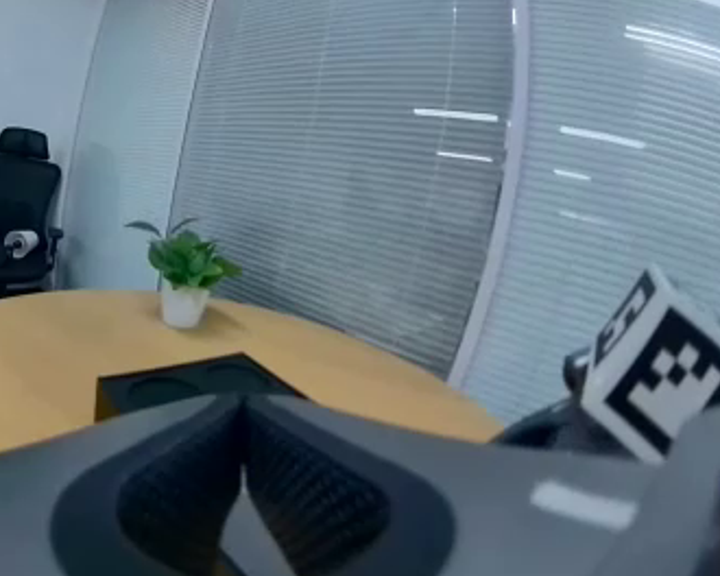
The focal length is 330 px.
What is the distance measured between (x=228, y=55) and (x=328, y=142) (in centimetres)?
55.5

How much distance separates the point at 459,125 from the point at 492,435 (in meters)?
0.651

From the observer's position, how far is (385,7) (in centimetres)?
76.7

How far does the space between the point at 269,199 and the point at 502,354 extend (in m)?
0.747

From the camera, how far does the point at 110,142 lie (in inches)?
46.81

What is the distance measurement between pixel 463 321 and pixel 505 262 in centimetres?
16.2

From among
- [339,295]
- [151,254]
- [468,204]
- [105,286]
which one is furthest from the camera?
[105,286]

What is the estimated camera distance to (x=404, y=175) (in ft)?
2.714

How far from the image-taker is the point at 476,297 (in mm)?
792

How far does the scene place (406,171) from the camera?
824 mm

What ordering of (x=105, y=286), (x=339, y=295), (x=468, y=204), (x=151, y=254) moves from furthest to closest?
(x=105, y=286) > (x=339, y=295) > (x=468, y=204) > (x=151, y=254)

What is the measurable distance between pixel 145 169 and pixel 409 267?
3.694ft

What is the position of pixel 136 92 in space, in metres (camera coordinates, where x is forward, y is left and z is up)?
(1.098, 0.974, 0.910)

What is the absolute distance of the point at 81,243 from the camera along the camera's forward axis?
4.395 ft

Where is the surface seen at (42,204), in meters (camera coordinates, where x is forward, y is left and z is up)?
(1.244, 1.773, 0.440)

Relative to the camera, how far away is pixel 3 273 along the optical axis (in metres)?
0.933

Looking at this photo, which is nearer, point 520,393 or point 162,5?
point 520,393

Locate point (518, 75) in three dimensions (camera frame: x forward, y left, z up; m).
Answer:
(0.695, -0.401, 0.460)

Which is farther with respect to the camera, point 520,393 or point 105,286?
point 105,286

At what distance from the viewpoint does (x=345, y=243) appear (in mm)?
895

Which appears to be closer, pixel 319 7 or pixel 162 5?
pixel 319 7

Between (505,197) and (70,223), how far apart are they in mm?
2064

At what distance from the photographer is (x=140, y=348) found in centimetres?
46.6
